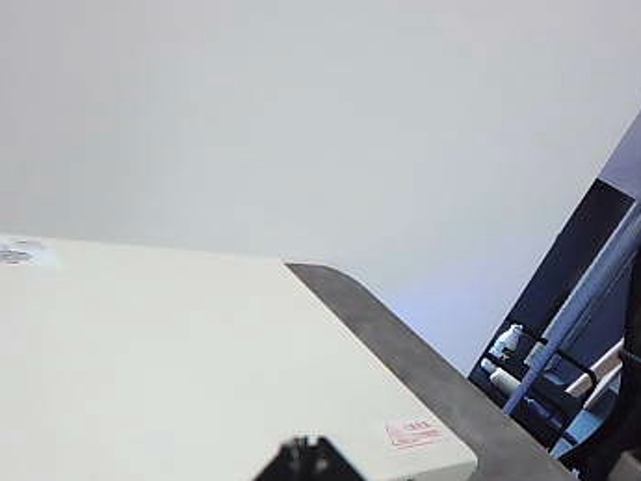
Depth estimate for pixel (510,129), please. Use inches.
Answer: 51.1 inches
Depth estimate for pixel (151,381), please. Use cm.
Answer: 37.8 centimetres
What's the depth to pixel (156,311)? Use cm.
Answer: 44.1 centimetres
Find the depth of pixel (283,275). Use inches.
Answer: 22.2 inches
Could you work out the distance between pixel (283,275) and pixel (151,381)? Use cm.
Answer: 19.7 centimetres
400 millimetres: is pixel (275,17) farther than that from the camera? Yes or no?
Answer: yes
